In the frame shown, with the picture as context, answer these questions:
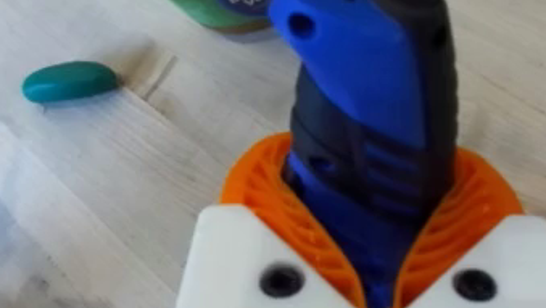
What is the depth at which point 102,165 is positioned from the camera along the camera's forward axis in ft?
1.685

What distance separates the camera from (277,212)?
0.164 metres

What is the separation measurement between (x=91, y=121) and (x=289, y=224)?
0.412 meters

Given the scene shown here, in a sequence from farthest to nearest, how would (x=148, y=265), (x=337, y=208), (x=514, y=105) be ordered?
1. (x=148, y=265)
2. (x=514, y=105)
3. (x=337, y=208)

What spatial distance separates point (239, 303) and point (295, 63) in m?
0.352

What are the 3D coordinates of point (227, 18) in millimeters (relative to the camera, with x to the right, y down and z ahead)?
(-34, -106, 465)

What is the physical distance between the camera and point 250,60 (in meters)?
0.493

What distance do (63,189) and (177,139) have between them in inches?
4.24

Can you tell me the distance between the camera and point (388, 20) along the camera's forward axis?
14.4cm

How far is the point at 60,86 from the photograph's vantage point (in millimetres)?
525

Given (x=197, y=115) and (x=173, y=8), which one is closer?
(x=197, y=115)

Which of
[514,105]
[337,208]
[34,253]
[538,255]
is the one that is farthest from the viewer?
[34,253]

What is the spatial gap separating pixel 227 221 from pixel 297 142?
30 mm

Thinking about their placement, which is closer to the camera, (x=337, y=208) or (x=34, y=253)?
(x=337, y=208)

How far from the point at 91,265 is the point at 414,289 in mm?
383

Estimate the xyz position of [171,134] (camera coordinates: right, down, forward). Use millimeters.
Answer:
(-81, -16, 497)

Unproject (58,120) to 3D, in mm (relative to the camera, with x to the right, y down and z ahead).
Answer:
(-186, -31, 554)

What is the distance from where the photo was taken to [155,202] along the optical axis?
0.478 metres

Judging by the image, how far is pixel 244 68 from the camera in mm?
491

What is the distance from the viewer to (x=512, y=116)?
38.7cm

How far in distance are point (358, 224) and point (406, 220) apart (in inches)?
0.55

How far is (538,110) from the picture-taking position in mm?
381

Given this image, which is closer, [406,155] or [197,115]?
[406,155]
